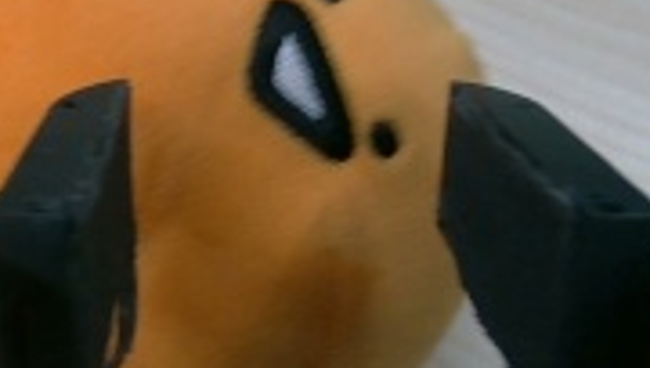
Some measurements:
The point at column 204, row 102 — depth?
Roughly 103 mm from the viewpoint.
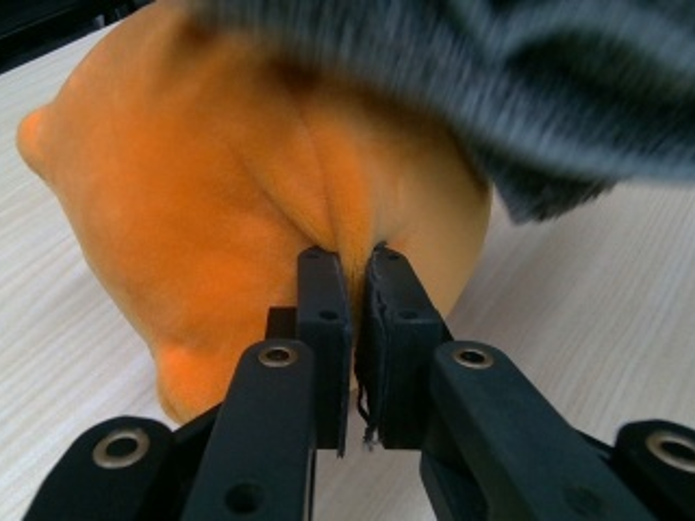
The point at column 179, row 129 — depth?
Roughly 109 mm from the viewpoint.
